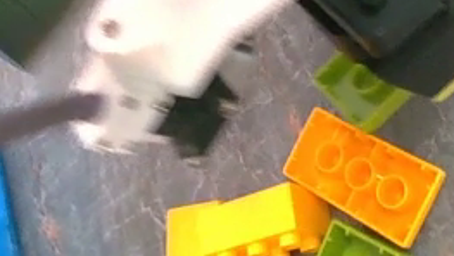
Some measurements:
Operator: Drag the orange brick at 361,173 horizontally toward the nearest side edge of the frame. Which of its sides is at the front, left or right?
Robot: Right
Operator: If someone looks at a mirrored copy of this photo, which side, left or right, should they search for the orange brick at 361,173?
Robot: Left
